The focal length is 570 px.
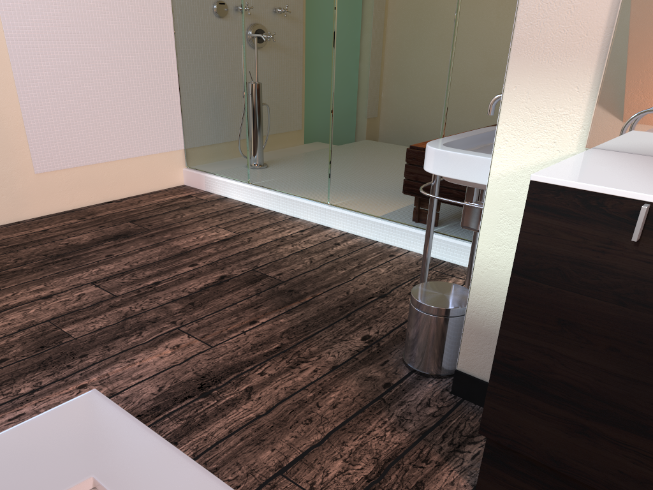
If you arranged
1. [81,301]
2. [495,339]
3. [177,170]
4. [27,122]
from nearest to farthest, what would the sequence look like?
1. [495,339]
2. [81,301]
3. [27,122]
4. [177,170]

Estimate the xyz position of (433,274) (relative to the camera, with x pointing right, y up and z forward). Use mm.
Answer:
(524, -34, 2757)

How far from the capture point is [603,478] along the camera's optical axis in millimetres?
1210

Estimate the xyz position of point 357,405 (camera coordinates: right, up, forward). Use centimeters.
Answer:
(10, -44, 181)

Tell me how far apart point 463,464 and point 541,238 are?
0.78 metres

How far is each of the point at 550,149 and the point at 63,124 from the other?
9.63ft

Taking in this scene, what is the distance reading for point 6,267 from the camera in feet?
8.91

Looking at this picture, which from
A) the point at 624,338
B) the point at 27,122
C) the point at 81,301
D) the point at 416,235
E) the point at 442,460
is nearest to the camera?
the point at 624,338

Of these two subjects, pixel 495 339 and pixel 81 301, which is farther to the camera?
pixel 81 301

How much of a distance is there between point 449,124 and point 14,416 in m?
2.14

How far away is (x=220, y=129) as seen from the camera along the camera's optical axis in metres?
3.75

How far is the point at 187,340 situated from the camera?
214 centimetres

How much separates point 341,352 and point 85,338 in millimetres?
965

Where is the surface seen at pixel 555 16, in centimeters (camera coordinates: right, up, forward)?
(53, 58, 131)

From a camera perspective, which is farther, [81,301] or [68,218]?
[68,218]

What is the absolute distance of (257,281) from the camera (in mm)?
2632

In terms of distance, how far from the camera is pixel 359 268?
9.19 ft

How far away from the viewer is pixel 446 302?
6.09 feet

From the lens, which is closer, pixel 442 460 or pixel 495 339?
pixel 442 460

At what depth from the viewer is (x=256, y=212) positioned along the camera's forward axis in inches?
141

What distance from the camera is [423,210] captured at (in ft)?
9.62

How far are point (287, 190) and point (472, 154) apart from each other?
1942 millimetres

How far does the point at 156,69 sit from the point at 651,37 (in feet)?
10.6
